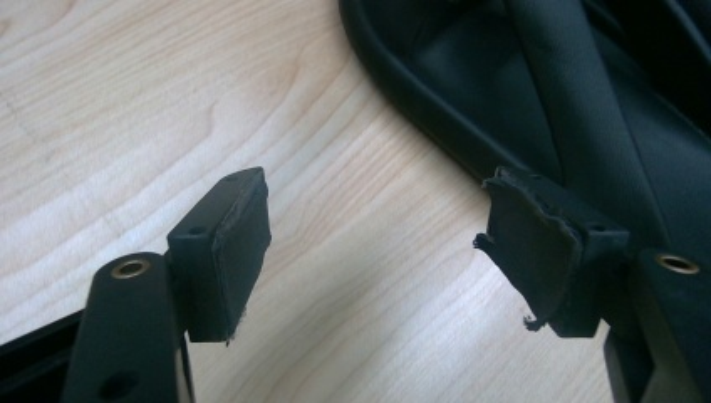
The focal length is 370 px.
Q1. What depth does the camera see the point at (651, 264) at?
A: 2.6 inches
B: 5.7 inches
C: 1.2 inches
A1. A

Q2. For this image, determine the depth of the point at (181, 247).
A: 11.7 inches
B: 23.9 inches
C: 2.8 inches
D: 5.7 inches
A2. C

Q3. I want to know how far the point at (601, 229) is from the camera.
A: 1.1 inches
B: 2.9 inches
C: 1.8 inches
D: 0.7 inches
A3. B

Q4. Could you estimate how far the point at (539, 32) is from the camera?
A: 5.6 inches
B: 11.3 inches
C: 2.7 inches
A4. A

